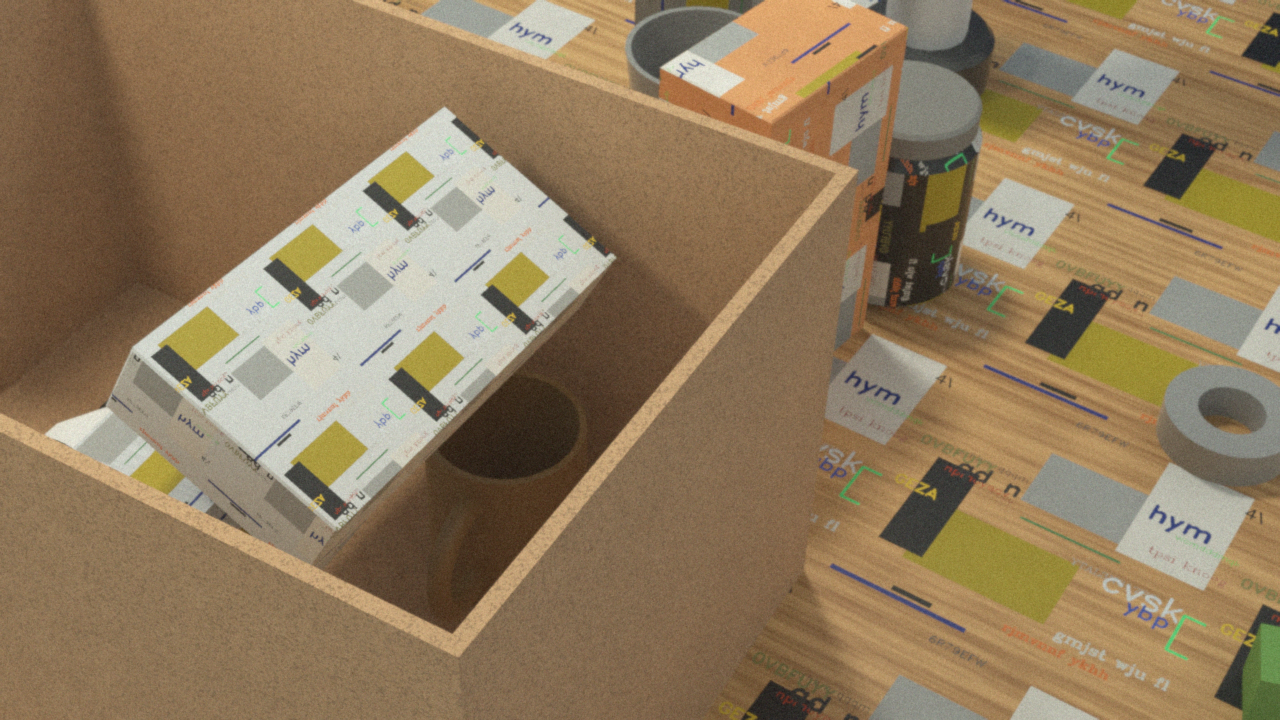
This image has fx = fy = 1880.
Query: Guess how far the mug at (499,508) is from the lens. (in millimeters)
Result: approximately 761 millimetres
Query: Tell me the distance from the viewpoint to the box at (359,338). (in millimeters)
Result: approximately 649 millimetres
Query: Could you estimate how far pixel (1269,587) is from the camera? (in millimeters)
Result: approximately 834 millimetres
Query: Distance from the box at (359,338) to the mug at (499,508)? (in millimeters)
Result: approximately 137 millimetres
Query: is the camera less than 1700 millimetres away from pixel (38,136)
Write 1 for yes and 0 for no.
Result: 1
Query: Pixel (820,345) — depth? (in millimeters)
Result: approximately 724 millimetres
